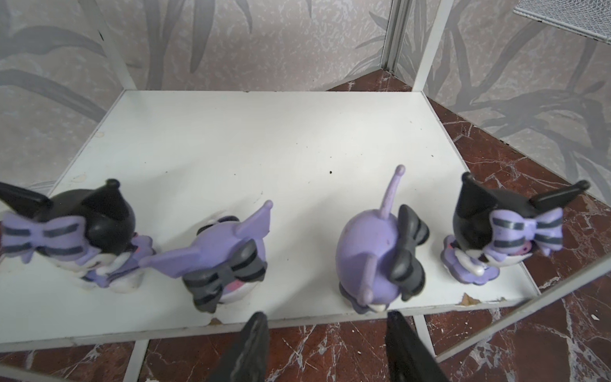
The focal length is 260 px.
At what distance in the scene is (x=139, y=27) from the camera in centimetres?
36.0

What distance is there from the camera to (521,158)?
0.433 m

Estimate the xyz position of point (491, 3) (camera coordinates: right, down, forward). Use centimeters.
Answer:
(34.6, -32.5, 44.2)

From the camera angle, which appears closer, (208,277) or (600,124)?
(208,277)

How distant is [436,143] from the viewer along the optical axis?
0.212 m

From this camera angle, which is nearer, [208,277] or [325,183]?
[208,277]

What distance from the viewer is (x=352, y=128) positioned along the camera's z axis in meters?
0.225

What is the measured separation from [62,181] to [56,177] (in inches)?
11.91

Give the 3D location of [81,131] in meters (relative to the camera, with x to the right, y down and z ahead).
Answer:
(-0.315, -0.081, 0.396)

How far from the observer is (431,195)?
0.590 feet

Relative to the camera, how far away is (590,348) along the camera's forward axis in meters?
0.262

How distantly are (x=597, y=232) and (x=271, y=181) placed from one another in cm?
47.3

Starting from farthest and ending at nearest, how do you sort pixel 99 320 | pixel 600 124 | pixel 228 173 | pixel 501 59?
pixel 501 59
pixel 600 124
pixel 228 173
pixel 99 320

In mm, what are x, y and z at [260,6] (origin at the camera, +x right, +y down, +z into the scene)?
(-73, -285, 426)

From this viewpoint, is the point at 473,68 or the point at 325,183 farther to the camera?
the point at 473,68

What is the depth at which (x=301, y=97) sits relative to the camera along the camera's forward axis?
0.825 feet

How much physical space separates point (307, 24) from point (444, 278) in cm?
49.6

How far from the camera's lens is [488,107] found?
524 mm

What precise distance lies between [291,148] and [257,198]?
5.1cm

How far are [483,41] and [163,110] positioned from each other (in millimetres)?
575

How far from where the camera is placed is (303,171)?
7.66 inches

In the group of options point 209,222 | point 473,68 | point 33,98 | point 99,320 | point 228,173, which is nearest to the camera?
point 99,320

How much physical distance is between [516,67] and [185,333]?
0.623 metres
